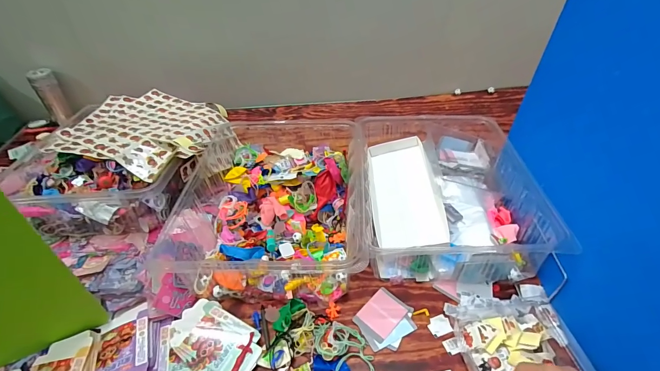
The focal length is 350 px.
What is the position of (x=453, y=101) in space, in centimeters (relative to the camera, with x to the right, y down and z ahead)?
(43.8, -29.9, 123.1)

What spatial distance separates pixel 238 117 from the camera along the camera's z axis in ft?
3.964

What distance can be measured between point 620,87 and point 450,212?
34.5 centimetres

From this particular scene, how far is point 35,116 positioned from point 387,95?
123.1 centimetres

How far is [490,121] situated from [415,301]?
490mm

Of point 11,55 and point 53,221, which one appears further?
point 11,55

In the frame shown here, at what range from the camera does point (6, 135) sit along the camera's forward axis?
1.098 meters

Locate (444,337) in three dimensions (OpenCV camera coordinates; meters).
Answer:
(0.190, 0.253, 0.576)

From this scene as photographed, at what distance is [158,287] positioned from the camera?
0.622 metres

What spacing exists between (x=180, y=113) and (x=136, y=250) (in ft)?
1.316

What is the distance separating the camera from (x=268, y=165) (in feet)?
2.768

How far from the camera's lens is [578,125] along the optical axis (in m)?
0.583

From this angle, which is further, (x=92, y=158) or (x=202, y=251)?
(x=92, y=158)

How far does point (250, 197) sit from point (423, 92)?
862mm

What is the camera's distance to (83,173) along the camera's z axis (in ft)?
2.576

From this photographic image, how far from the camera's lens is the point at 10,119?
1.105 meters

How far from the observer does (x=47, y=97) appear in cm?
107.1

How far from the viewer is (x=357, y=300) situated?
25.15 inches

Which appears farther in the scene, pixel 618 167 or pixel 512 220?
pixel 512 220

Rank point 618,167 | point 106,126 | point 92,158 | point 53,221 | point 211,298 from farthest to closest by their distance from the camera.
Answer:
point 106,126, point 92,158, point 53,221, point 211,298, point 618,167

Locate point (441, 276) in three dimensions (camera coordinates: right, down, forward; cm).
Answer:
(20.9, 16.9, 64.6)

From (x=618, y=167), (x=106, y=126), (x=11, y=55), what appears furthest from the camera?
(x=11, y=55)

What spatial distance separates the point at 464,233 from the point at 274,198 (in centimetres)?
41.1
